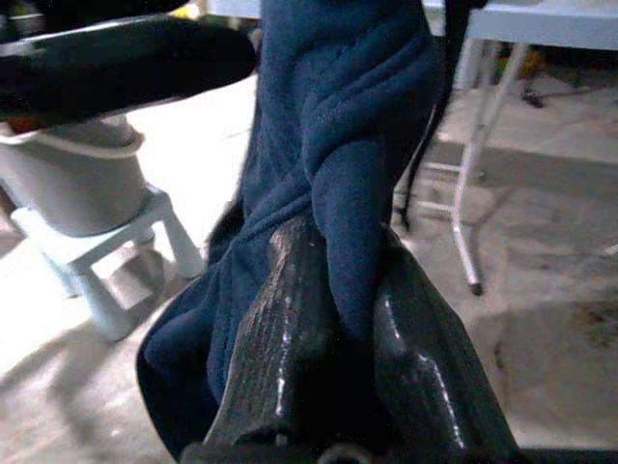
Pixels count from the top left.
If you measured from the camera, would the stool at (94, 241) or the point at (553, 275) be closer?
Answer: stool at (94, 241)
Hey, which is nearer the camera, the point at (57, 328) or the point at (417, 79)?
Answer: point at (417, 79)
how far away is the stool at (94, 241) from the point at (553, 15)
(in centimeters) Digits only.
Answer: 93.9
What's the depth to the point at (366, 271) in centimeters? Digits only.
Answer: 6.4
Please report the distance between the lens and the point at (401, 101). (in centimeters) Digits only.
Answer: 7.2
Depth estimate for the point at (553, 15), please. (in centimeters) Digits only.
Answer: 54.7
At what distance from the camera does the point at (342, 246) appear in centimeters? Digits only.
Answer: 6.4
